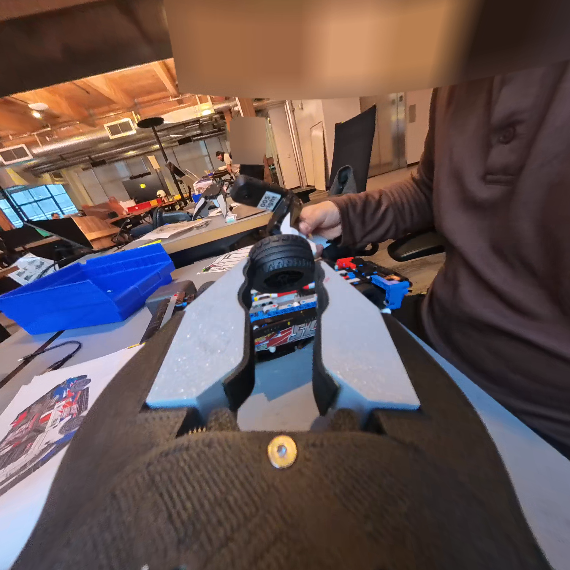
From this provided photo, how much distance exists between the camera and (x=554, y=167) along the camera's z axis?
0.525 ft

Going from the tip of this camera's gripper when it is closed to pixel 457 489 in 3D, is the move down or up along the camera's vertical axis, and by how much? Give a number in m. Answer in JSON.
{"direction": "down", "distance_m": 0.054}

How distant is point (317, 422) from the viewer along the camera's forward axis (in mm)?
200

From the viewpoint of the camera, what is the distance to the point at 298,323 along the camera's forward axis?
0.226 meters

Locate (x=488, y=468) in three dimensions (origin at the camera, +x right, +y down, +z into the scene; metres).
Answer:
(0.043, 0.039, 0.051)

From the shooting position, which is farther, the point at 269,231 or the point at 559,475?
the point at 269,231

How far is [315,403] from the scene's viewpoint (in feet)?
0.706

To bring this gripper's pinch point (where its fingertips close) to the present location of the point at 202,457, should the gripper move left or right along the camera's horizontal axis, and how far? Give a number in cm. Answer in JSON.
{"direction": "left", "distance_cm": 1.7}

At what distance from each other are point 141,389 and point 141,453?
1.7cm

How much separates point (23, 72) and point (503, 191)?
483.5 cm

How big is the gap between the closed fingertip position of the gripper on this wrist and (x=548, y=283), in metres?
0.192

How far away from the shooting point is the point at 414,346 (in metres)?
0.079

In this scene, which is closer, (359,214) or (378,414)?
(378,414)

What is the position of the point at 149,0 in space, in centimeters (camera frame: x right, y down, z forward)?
(-159.3, -334.1, 280.5)

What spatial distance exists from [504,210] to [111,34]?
4545mm

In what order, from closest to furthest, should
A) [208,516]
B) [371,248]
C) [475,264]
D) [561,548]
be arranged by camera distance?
[208,516]
[561,548]
[475,264]
[371,248]

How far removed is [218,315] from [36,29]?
15.766ft

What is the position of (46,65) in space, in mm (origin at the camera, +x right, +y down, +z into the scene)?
(-2832, -2600, 2836)

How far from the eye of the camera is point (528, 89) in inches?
6.89

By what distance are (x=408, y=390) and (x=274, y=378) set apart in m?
0.205

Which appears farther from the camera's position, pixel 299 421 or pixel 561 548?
pixel 299 421

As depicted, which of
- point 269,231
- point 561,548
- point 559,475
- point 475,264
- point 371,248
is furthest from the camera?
point 371,248

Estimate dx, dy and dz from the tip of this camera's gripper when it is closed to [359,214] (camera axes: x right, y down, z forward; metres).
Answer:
(0.133, -0.111, 0.274)

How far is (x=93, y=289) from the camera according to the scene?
17.39 inches

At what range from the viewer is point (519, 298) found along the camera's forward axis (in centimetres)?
19.1

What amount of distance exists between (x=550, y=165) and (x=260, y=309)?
248mm

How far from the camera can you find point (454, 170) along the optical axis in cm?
25.1
